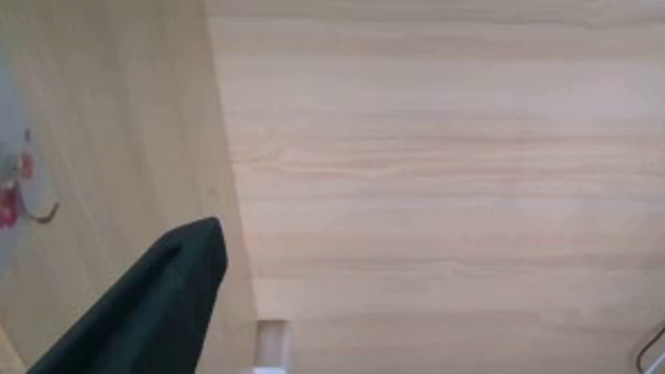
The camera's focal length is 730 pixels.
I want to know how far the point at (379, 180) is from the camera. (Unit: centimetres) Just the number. 83.1
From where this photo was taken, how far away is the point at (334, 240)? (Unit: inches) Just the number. 35.1
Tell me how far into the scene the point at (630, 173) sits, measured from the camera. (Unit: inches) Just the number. 32.2
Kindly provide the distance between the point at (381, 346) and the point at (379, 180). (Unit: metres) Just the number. 0.308
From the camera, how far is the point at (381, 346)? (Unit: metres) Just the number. 1.031
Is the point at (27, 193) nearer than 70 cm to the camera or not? Yes
